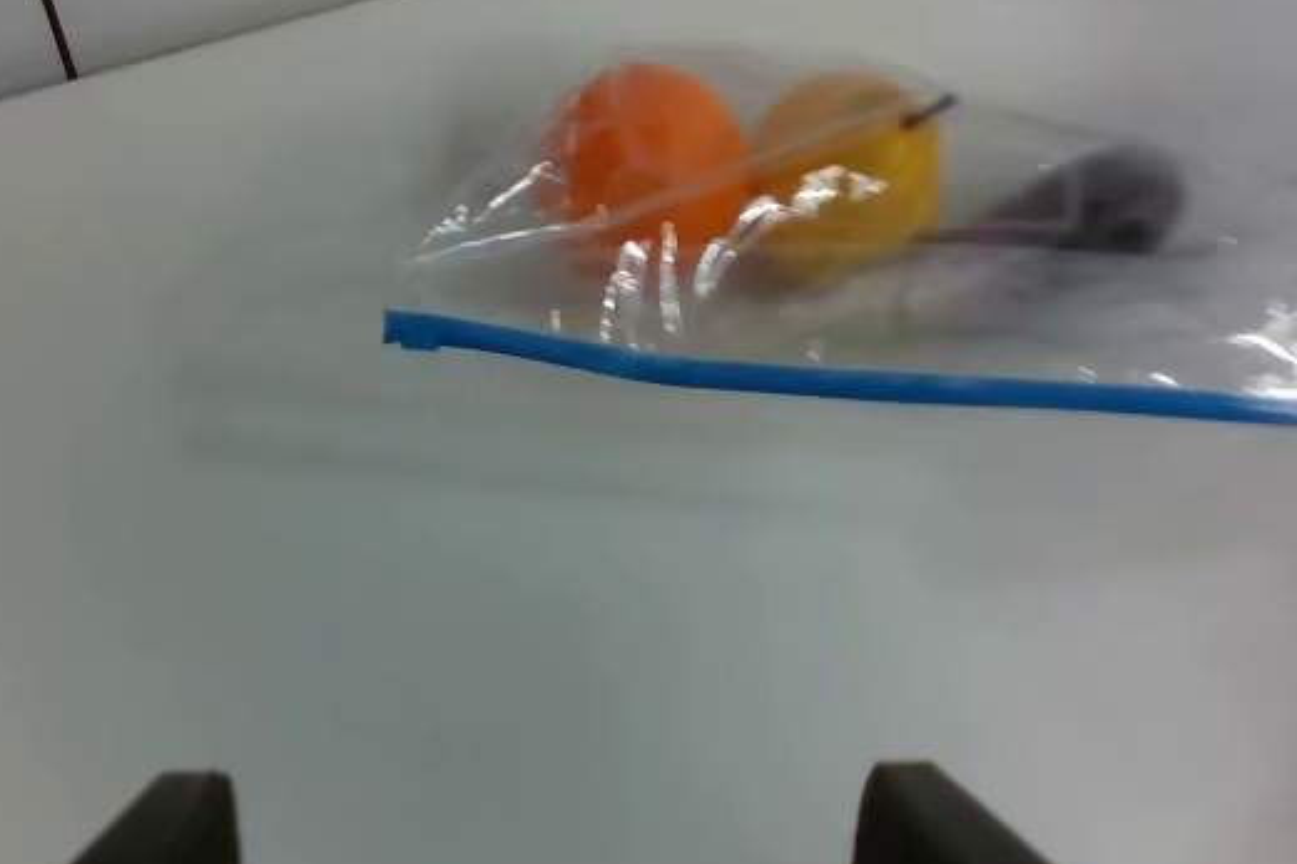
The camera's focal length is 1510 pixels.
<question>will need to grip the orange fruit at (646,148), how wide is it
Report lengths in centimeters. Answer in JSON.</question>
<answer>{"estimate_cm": 5.9}</answer>
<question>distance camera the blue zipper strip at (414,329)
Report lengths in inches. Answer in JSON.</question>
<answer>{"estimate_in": 17.1}</answer>
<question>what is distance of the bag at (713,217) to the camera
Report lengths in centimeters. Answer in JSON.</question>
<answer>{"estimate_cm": 53.0}</answer>
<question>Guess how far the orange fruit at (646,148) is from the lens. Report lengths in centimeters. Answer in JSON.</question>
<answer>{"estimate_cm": 51.5}</answer>
